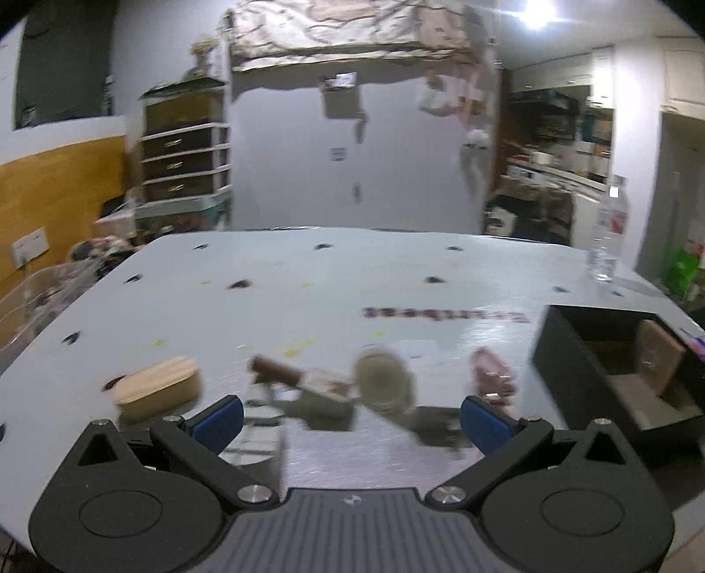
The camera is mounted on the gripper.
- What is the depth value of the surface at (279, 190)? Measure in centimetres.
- I'd say 130.4cm.
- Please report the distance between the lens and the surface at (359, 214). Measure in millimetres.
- Roughly 1360mm from the viewpoint.
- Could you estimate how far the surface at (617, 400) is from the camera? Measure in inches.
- The camera is 6.8in from the surface at (617, 400).
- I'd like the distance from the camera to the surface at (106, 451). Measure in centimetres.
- The depth is 7.1cm.
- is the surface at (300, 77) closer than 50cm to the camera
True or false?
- false
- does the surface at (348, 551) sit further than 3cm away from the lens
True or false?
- true
